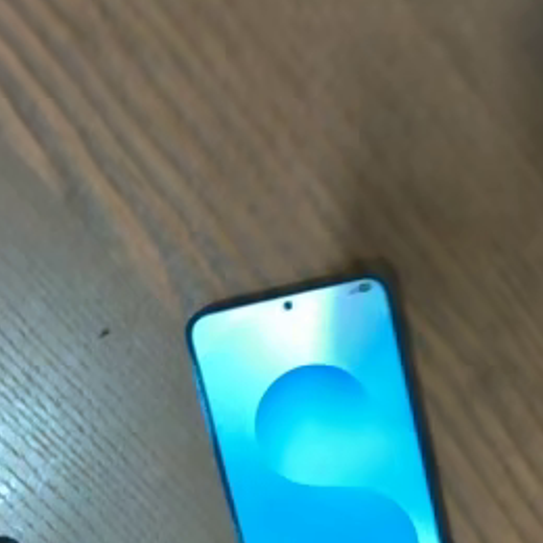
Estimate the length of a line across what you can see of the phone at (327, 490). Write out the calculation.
Actual span ≈ 7.6 cm
Endpoints: (233, 513), (432, 466)
Apparent span = √((432 − 233)² + (513 − 466)²) = 204 px
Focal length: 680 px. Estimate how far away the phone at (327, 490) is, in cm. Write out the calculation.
Depth = focal length × actual span ÷ apparent span = 680 × 7.6 ÷ 204 = 25.3 cm
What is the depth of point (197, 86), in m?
0.241
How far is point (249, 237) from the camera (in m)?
0.249
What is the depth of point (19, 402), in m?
0.237
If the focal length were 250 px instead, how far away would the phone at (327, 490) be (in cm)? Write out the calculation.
Depth = focal length × actual span ÷ apparent span = 250 × 7.6 ÷ 204 = 9.3 cm
